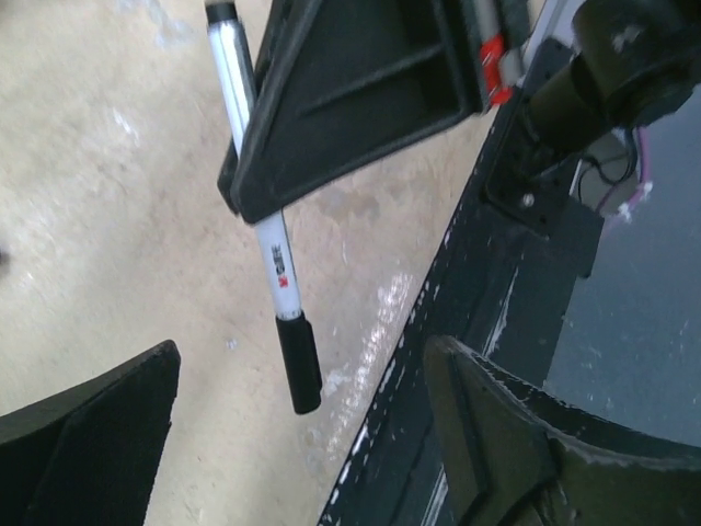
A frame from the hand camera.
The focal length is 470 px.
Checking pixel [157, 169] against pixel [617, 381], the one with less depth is pixel [157, 169].
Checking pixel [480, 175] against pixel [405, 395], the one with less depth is pixel [405, 395].
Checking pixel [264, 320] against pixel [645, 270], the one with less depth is pixel [264, 320].
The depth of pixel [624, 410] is 14.2 inches.
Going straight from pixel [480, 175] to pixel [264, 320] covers 8.3 inches.
